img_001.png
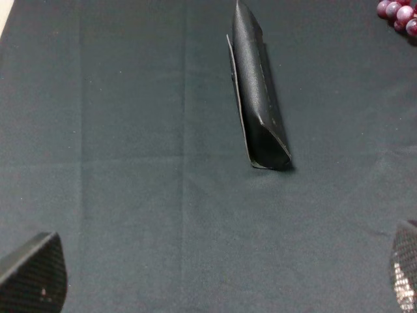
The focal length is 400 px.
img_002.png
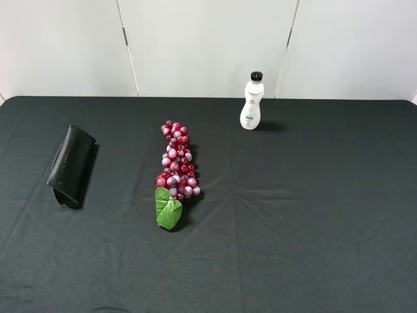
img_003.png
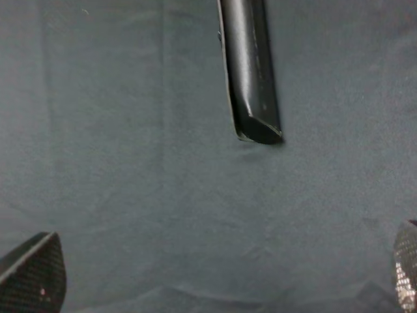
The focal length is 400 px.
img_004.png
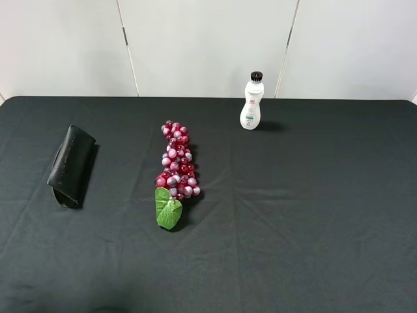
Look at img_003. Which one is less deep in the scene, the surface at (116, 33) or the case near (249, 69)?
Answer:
The closer one is the case near (249, 69).
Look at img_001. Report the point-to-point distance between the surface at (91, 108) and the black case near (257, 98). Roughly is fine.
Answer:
My estimate is 187 millimetres.
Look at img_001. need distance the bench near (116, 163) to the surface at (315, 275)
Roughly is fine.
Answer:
approx 216 millimetres
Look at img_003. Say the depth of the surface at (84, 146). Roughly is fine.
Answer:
About 364 millimetres from the camera.
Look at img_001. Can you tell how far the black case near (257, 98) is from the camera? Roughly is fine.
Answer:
About 370 millimetres.
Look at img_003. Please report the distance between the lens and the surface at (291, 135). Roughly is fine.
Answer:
It's about 371 millimetres away.
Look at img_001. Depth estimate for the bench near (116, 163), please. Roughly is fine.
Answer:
The camera is 403 millimetres from the bench near (116, 163).
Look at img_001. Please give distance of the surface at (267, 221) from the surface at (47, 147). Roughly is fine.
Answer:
approx 236 millimetres
